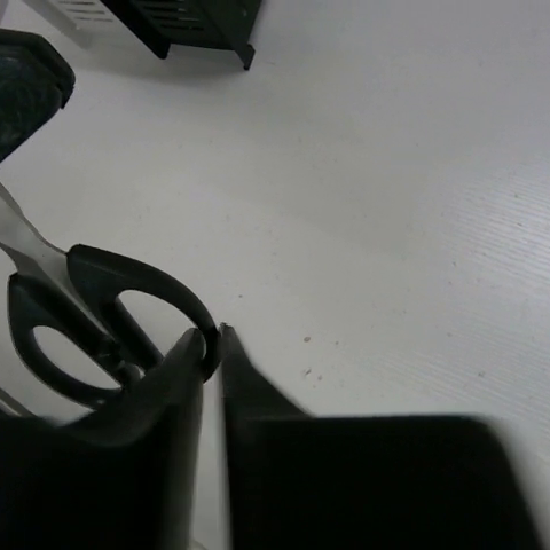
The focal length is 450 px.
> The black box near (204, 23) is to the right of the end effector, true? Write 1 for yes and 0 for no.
0
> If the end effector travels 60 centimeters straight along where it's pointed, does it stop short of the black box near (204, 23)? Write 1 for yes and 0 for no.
0
